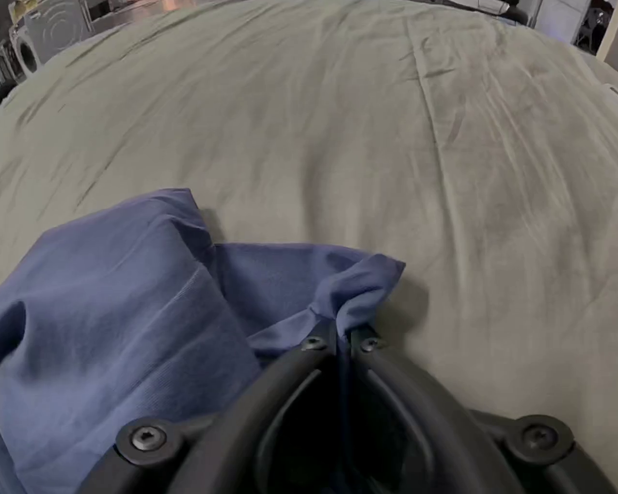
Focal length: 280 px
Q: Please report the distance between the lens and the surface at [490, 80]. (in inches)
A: 8.4 in.
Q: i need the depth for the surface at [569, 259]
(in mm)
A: 117 mm.
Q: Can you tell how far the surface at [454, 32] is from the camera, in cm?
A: 29.2 cm.
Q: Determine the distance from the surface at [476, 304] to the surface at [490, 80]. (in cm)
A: 25.6 cm.
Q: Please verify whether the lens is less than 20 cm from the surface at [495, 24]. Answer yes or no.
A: No.
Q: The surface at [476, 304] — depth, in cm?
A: 11.5 cm.
